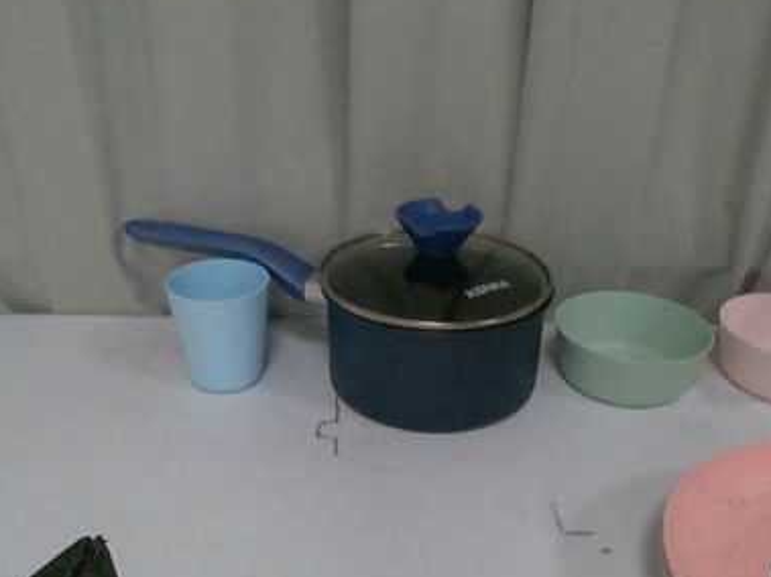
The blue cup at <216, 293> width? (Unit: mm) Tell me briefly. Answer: 64 millimeters or so.
